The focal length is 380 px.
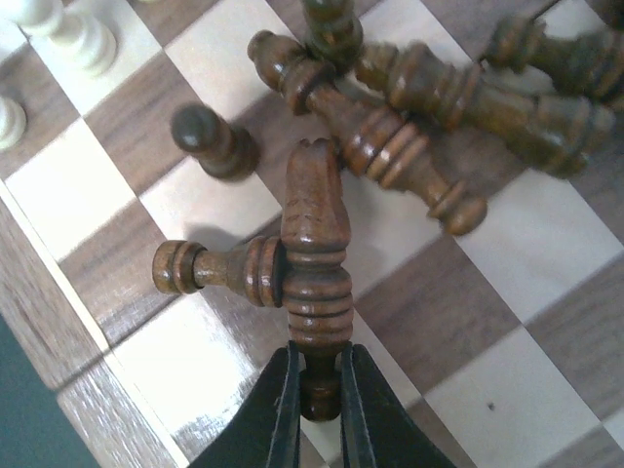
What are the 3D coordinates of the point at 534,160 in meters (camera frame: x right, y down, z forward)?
(0.050, -0.017, 0.084)

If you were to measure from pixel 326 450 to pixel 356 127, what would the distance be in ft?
0.268

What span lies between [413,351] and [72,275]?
96 mm

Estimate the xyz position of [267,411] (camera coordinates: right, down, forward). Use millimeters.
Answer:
(-7, 29, 61)

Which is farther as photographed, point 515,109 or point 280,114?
point 280,114

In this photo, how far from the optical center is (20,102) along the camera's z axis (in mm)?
112

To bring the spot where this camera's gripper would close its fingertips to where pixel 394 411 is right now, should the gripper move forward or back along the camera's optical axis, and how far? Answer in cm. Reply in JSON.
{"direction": "back", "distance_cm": 3.5}

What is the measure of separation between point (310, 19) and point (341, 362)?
0.074 m

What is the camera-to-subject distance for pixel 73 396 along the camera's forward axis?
0.107m

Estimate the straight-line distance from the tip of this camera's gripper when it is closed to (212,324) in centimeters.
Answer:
3.1

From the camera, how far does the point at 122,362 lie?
10.5 cm

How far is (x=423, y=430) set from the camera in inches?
3.78

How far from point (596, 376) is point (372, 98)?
0.088m

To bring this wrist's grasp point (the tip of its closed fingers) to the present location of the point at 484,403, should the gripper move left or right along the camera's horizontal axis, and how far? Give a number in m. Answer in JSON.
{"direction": "right", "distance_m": 0.041}

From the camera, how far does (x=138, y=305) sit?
0.345ft

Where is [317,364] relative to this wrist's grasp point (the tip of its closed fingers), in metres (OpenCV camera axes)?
(-0.001, -0.004, -0.009)

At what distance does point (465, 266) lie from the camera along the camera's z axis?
0.096 metres

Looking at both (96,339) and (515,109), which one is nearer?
(515,109)

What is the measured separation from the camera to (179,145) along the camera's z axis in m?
0.079

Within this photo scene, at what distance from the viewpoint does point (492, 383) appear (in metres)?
0.094

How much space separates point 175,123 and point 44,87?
63 mm

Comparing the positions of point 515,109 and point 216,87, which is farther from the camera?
point 216,87

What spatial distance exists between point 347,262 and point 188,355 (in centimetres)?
5.0

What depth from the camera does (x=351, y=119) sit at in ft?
0.281

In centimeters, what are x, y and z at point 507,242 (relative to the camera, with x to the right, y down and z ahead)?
(5.0, 0.2, 9.5)
